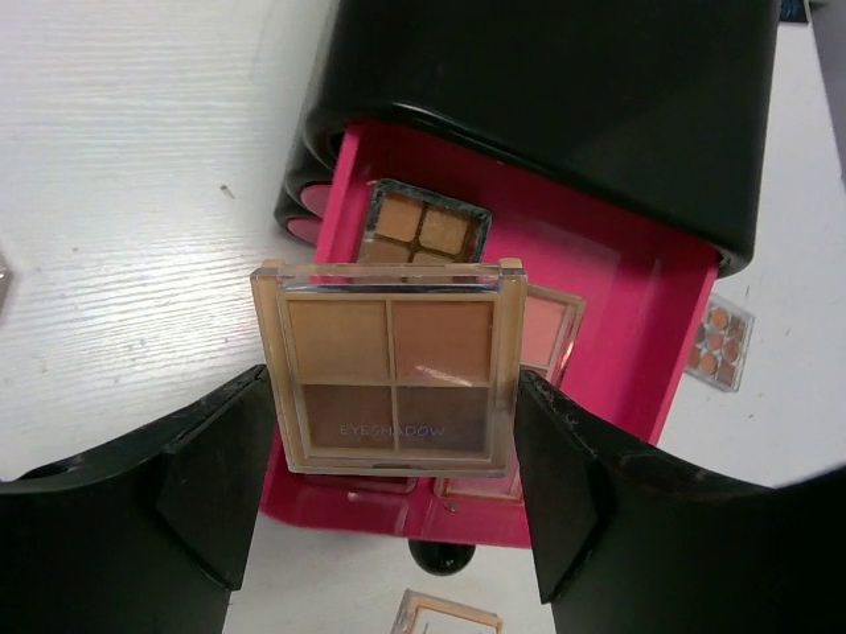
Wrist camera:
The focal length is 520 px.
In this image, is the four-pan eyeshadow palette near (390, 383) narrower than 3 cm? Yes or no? no
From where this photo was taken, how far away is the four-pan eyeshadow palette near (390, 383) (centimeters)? about 13.2 cm
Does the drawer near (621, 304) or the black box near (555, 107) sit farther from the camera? the drawer
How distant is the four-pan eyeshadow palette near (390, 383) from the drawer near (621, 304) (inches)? about 6.3 in
